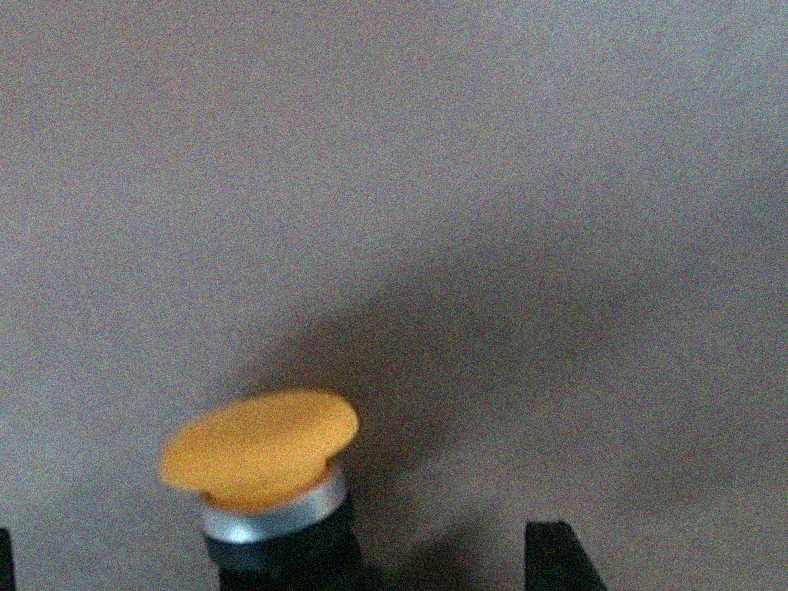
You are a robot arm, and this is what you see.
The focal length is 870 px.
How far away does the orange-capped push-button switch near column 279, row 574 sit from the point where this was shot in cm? about 16.2 cm
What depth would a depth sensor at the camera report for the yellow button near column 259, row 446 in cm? about 16.4 cm
